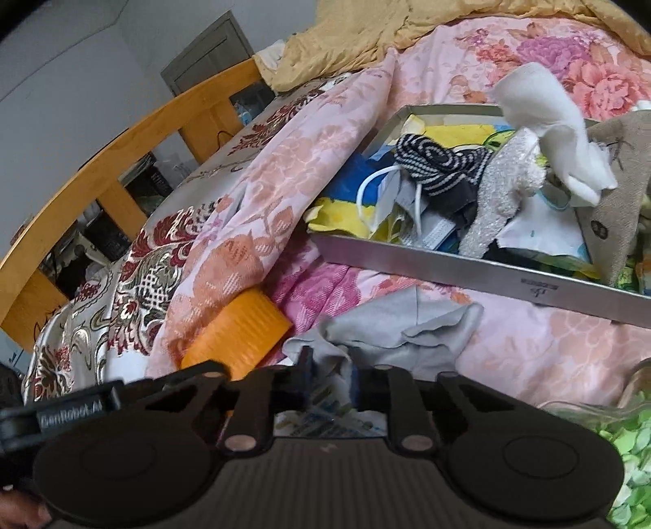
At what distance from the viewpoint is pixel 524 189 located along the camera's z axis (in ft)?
0.410

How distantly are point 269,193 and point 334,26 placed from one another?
662 mm

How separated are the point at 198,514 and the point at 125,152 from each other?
49.4 centimetres

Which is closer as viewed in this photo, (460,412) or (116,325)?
(460,412)

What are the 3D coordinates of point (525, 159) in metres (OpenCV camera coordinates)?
(0.103, -0.065, 0.125)

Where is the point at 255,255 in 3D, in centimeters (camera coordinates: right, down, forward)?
(-4.6, -1.7, 18.5)

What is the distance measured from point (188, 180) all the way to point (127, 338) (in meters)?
0.233

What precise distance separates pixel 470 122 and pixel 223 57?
1504mm

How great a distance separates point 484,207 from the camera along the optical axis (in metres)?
0.163

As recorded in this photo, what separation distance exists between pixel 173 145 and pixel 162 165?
24.0 centimetres

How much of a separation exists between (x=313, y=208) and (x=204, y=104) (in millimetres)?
401

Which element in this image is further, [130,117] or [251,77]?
[130,117]

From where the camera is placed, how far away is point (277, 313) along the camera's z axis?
0.640 feet

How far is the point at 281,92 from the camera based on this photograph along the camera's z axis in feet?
1.678

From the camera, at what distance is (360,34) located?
486mm

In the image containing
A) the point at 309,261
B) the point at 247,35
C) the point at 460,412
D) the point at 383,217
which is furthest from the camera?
the point at 247,35

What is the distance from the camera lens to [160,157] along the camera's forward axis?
1725 mm

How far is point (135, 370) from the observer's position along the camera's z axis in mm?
189

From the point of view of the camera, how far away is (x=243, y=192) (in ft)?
0.765

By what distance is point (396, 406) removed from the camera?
71 mm

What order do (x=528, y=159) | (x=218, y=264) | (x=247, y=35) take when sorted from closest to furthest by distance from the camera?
(x=528, y=159)
(x=218, y=264)
(x=247, y=35)

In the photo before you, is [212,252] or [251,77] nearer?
[212,252]

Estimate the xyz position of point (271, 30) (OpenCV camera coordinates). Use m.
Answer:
(-0.251, -1.091, 0.948)
